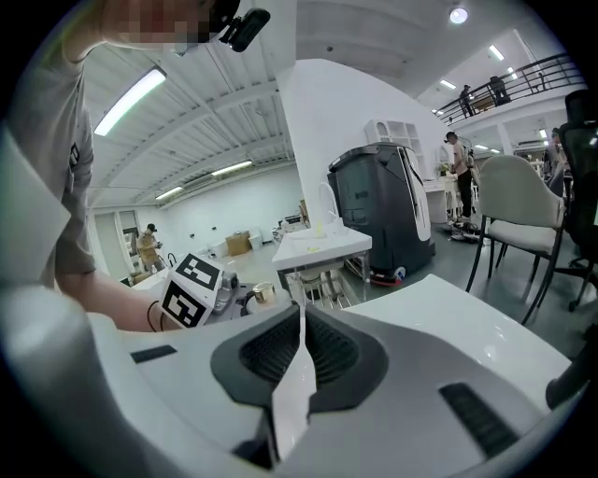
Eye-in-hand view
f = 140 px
the depth at the cap at (x=263, y=291)?
A: 12.4 centimetres
B: 19.2 centimetres
C: 8.0 centimetres
B: 19.2 centimetres
Can you tell how far pixel (x=280, y=156) is from the camera?
A: 408.6 centimetres
B: 680.4 centimetres
C: 245.4 centimetres
A: 408.6 centimetres
Estimate depth: pixel (x=422, y=184).
A: 191.0 centimetres
B: 92.7 centimetres
C: 393.5 centimetres
B: 92.7 centimetres
